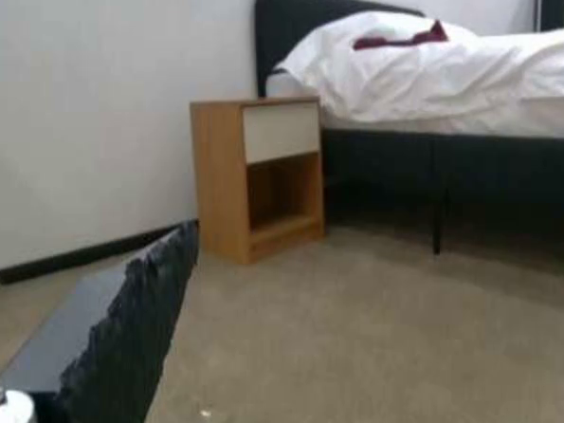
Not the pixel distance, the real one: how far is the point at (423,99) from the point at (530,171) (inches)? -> 16.2
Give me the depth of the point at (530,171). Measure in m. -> 1.329
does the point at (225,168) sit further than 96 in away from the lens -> No
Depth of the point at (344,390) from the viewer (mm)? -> 926
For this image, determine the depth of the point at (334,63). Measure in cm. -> 191.8
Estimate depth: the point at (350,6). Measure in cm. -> 264.4
